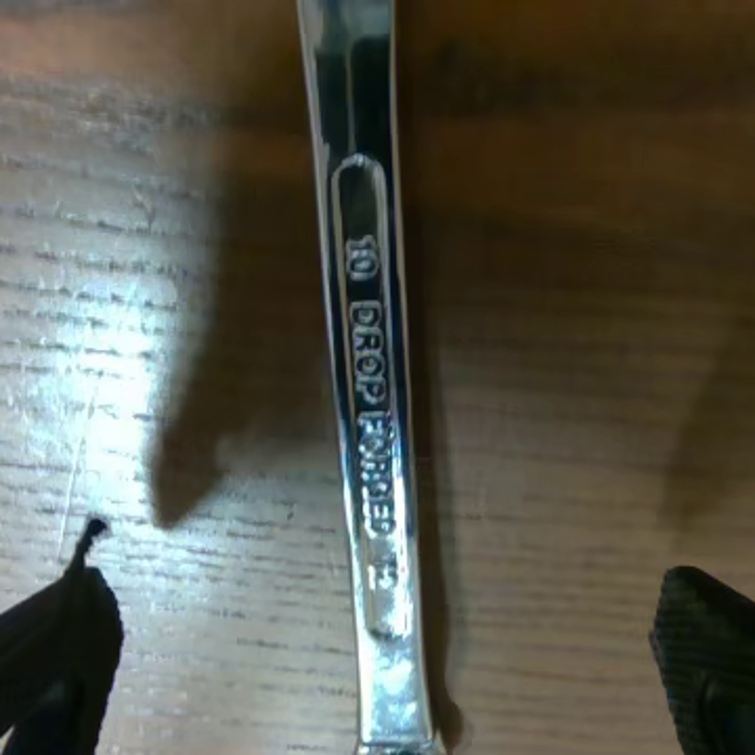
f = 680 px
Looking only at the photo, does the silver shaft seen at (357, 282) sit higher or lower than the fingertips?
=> higher
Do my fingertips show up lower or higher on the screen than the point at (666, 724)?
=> higher
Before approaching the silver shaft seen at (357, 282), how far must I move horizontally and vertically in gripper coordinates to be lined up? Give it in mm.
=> 3 left, 46 up
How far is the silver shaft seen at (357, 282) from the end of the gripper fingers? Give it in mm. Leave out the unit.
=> 48
